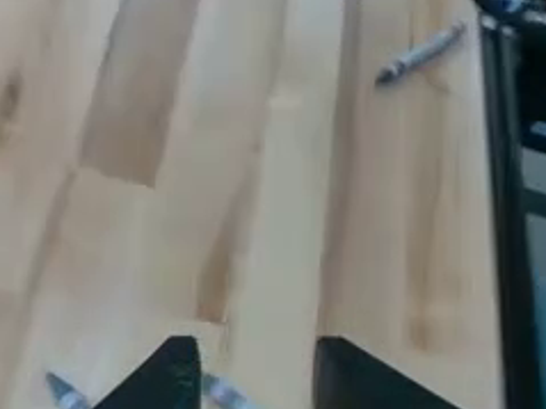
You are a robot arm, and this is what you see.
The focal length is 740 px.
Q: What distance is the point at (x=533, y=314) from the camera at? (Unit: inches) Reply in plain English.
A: The camera is 15 inches from the point at (x=533, y=314).
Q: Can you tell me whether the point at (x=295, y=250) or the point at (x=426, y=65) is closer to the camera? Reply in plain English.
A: That would be the point at (x=295, y=250).
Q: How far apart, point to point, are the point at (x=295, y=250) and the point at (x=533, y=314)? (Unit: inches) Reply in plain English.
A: Estimated: 5 inches.
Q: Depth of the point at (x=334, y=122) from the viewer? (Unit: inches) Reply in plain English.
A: Depth: 17 inches.
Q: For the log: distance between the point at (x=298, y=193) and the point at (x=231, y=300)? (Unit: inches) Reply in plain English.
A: Just about 3 inches.
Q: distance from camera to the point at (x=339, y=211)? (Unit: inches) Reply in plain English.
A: 15 inches from the camera.
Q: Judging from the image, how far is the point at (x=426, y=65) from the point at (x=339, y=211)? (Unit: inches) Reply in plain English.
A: About 5 inches apart.
